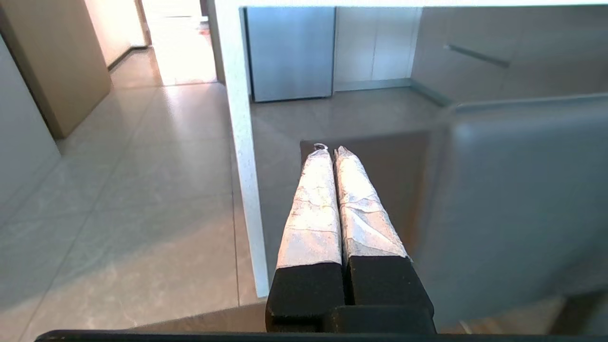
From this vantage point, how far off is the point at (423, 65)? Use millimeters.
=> 2451
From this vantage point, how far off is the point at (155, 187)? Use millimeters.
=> 1483
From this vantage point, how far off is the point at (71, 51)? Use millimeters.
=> 2070
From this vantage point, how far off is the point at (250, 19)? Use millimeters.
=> 2067
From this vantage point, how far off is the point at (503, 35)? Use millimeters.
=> 1704
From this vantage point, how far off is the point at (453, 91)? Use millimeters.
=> 2158
